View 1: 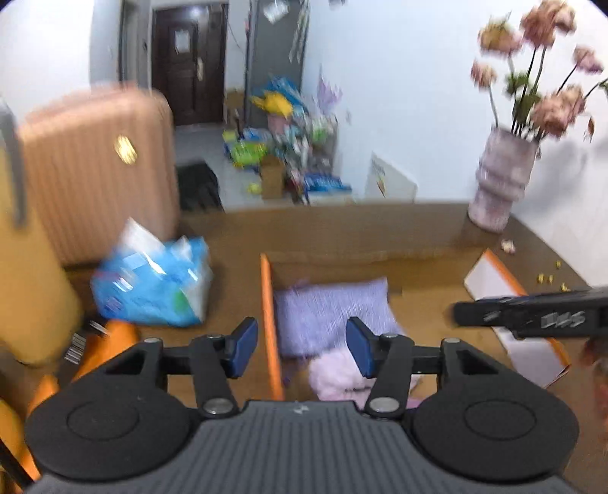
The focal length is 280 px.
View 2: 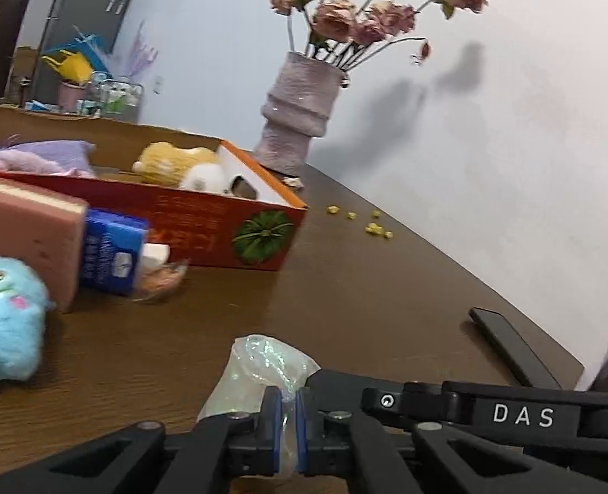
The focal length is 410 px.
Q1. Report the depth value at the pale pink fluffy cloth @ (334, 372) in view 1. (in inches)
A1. The camera is 8.7 in from the pale pink fluffy cloth @ (334, 372) in view 1.

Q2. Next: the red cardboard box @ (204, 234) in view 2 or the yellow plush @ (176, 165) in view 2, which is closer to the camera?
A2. The red cardboard box is closer.

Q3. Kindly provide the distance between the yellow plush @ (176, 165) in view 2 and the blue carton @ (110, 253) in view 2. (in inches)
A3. Close to 9.2 in.

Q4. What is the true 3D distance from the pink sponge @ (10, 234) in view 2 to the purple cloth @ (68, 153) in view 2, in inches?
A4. Roughly 8.2 in in a straight line.

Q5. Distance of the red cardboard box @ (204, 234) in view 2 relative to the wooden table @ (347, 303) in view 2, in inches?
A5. They're about 6.3 in apart.

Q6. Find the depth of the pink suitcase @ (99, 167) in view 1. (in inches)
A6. It's about 11.0 in away.

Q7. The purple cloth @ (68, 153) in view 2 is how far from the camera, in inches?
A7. Maybe 14.8 in.

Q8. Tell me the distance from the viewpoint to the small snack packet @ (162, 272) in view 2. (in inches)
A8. About 11.5 in.

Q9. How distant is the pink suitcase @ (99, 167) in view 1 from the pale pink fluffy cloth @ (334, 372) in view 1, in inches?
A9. My estimate is 14.0 in.

